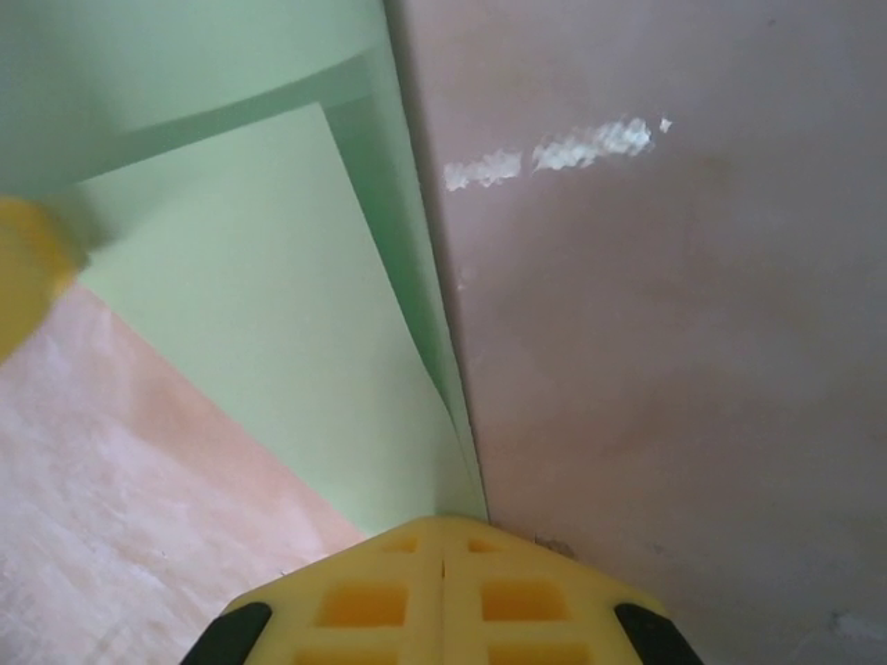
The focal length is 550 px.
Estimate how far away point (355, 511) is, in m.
0.100
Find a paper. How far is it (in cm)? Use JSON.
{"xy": [241, 266], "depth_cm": 8.9}
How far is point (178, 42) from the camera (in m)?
0.079
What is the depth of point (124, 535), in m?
0.156
